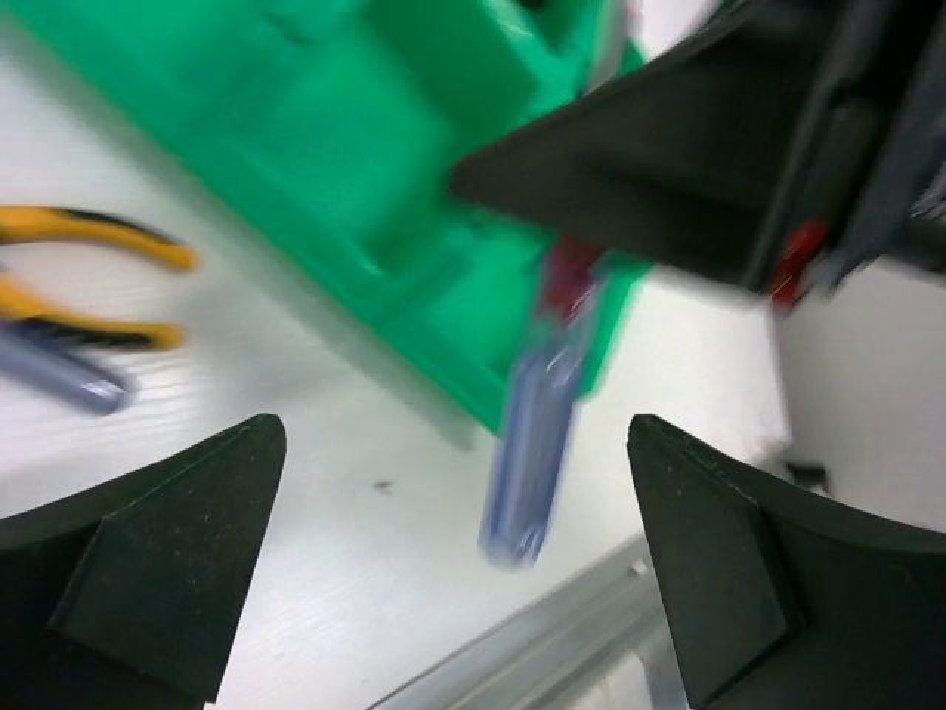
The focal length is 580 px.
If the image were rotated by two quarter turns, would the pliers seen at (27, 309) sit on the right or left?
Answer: right
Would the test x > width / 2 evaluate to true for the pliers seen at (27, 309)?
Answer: no
